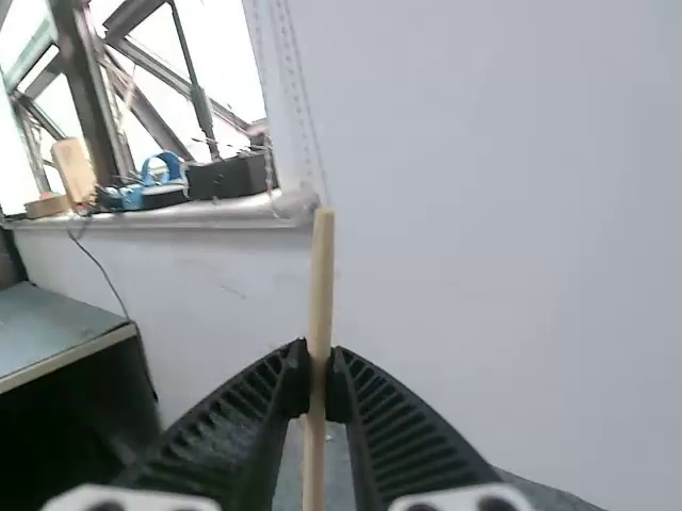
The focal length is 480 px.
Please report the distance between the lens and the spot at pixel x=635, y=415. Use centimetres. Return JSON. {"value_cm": 35.2}
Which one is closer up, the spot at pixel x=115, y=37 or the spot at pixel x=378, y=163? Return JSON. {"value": "spot at pixel x=378, y=163"}
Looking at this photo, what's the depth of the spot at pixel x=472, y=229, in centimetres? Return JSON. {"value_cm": 40.9}
